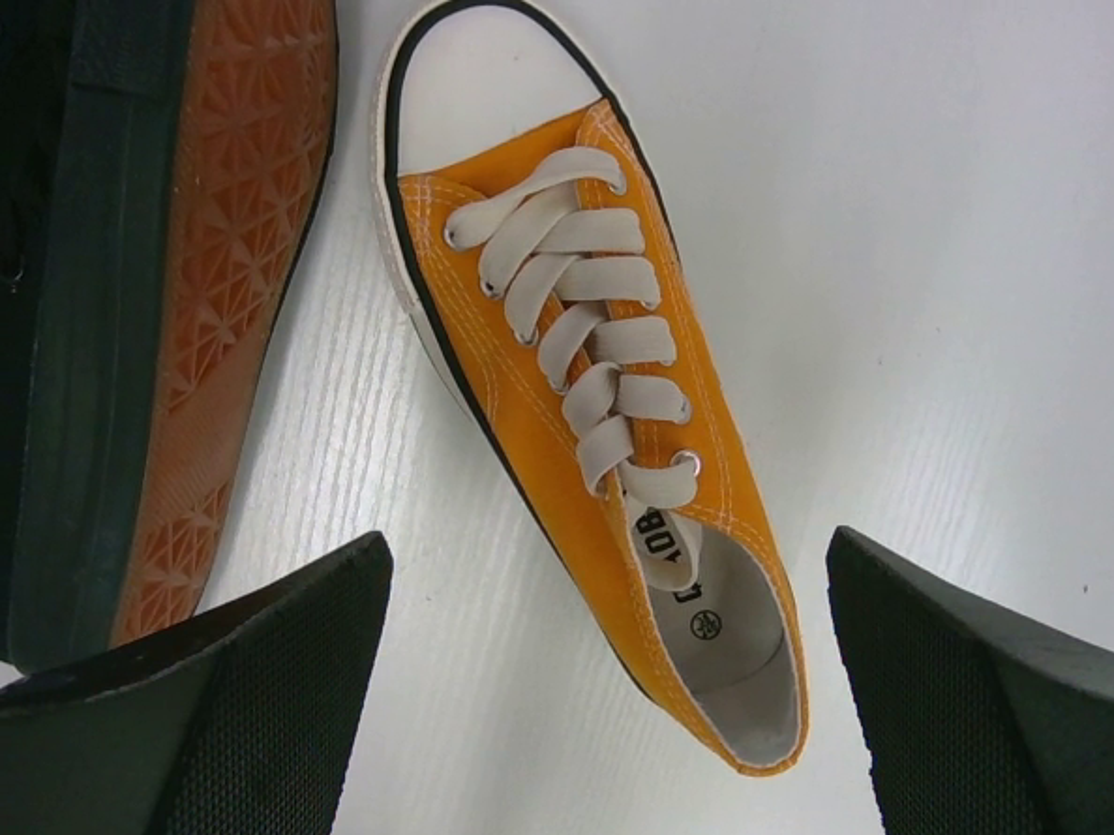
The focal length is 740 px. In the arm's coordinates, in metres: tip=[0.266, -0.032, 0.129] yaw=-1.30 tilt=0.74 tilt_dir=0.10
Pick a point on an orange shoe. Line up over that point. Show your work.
Orange shoe: pixel (531, 244)
Where the gripper would land: (568, 482)
Error right in the image ≈ -0.009 m
Error up in the image ≈ 0.067 m
Image right, in the arm's axes = (cos(yaw), sin(yaw)) = (cos(-1.30), sin(-1.30)) = (0.267, -0.964)
Image up, in the arm's axes = (-sin(yaw), cos(yaw)) = (0.964, 0.267)
Move = error right × image right + error up × image up = -0.009 × (0.267, -0.964) + 0.067 × (0.964, 0.267) = (0.062, 0.027) m
Target = tip + move = (0.266, -0.032) + (0.062, 0.027) = (0.328, -0.005) m
Distance to move = √(0.062² + 0.027²) = 0.068 m
Already lined up (within 0.02 m)? 0.068 ≥ 0.02, so no
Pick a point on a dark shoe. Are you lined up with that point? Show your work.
Dark shoe: pixel (169, 132)
Where the gripper would land: (568, 482)
Error right in the image ≈ -0.087 m
Error up in the image ≈ 0.084 m
Image right, in the arm's axes = (cos(yaw), sin(yaw)) = (cos(-1.30), sin(-1.30)) = (0.267, -0.964)
Image up, in the arm's axes = (-sin(yaw), cos(yaw)) = (0.964, 0.267)
Move = error right × image right + error up × image up = -0.087 × (0.267, -0.964) + 0.084 × (0.964, 0.267) = (0.058, 0.106) m
Target = tip + move = (0.266, -0.032) + (0.058, 0.106) = (0.324, 0.074) m
Distance to move = √(0.058² + 0.106²) = 0.121 m
Lined up (within 0.02 m)? 0.121 ≥ 0.02, so no
